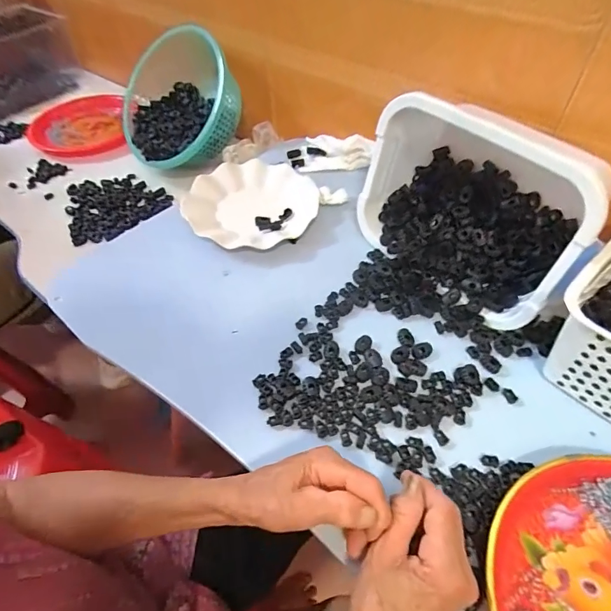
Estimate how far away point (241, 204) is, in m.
0.574
